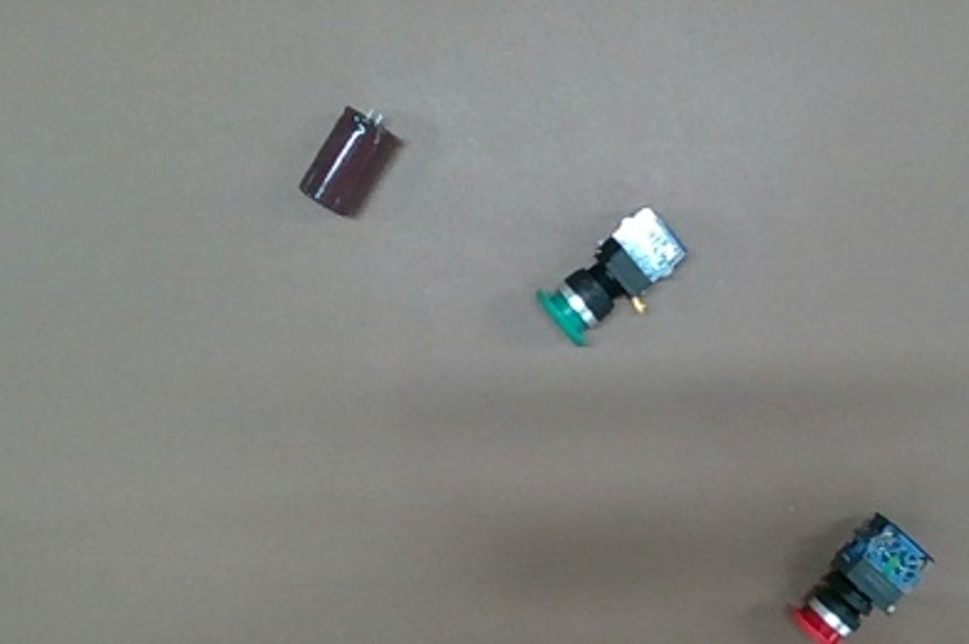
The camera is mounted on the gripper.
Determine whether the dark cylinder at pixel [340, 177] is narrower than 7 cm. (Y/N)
Y
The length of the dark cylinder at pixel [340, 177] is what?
6 cm
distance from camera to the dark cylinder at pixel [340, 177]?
50 cm
